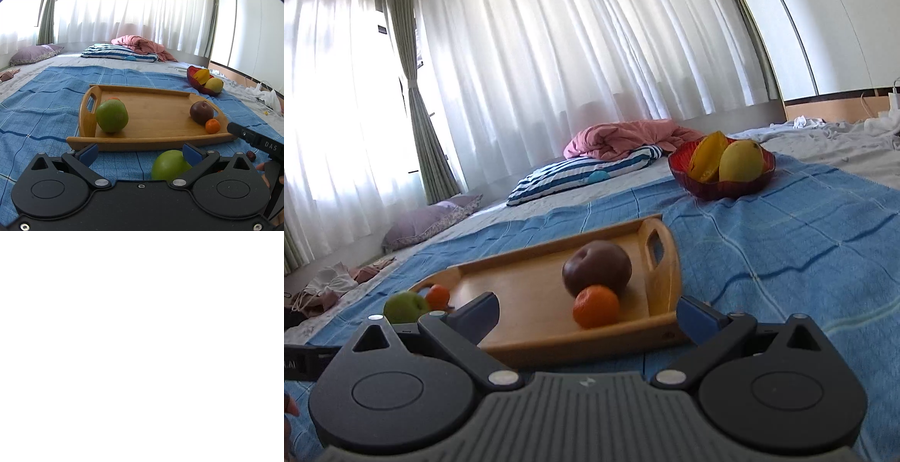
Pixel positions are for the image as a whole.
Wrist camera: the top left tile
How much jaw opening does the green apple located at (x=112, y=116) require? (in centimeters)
5.6 cm
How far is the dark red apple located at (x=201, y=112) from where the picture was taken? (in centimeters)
30.2 cm
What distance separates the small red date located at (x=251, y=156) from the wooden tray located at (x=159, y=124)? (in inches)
9.2 in
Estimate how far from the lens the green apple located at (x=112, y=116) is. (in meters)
0.214 m
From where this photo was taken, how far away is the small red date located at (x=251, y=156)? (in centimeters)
20.9 cm
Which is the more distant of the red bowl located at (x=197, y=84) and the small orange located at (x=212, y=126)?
the red bowl
